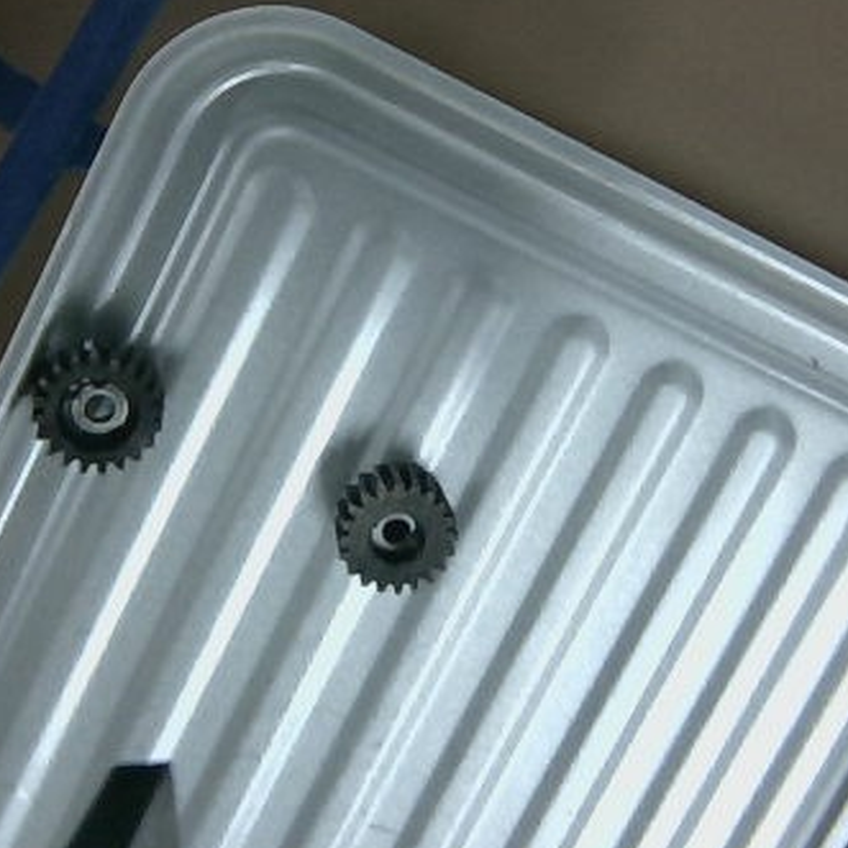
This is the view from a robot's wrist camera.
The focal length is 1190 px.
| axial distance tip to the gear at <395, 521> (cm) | 5.6 |
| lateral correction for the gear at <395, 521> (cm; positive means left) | 2.0 |
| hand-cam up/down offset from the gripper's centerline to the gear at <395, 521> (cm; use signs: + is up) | 2.2 |
